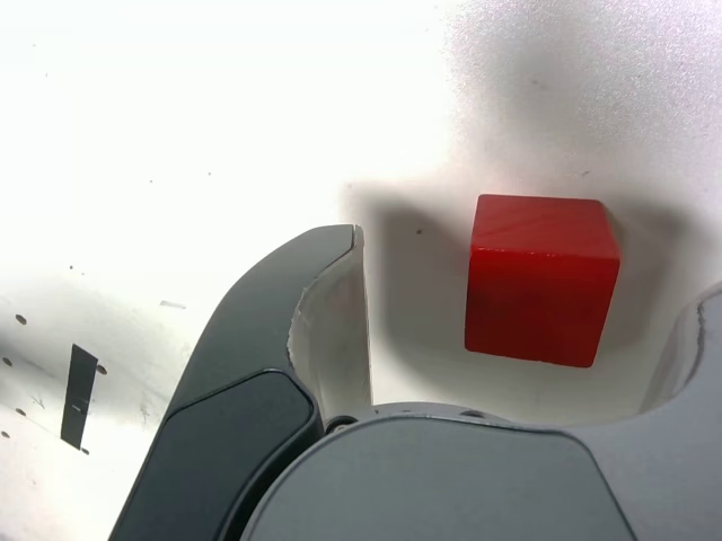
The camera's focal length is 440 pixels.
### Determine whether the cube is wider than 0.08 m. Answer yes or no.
no

